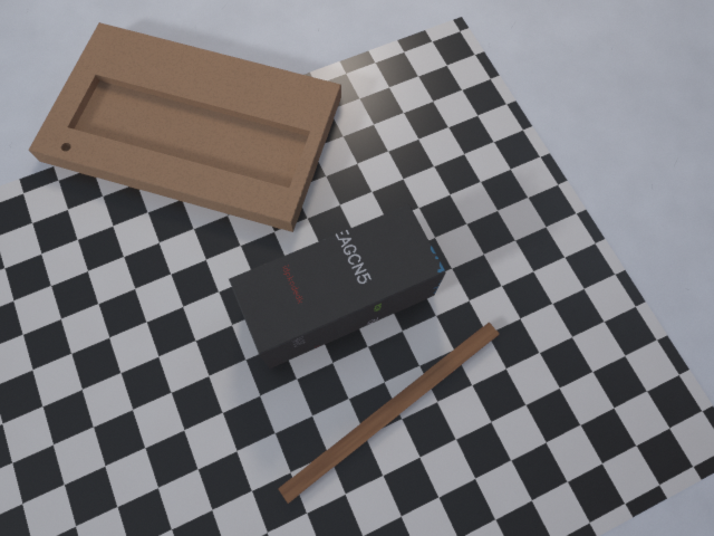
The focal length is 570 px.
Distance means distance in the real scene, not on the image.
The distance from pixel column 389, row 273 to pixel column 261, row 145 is 14 cm.
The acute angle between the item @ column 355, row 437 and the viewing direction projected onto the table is 50°.
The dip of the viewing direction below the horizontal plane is 71°.
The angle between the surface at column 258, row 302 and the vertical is 90°.
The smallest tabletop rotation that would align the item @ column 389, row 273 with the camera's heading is 63°.
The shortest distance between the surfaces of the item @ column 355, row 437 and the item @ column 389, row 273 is 4 cm.
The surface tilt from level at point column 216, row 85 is 0°.
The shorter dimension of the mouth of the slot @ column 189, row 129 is 5 cm.
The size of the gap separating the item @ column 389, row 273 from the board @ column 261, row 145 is 3 cm.
